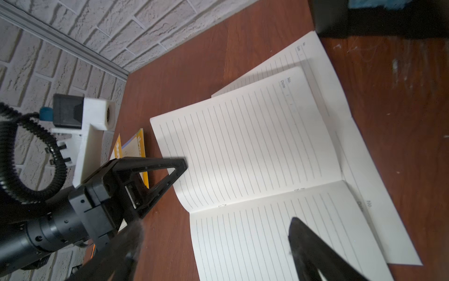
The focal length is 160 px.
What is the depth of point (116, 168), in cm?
16.7
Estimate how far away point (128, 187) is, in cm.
17.7
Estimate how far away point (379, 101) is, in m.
0.175
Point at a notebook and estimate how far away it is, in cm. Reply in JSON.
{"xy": [251, 138], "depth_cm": 20.9}
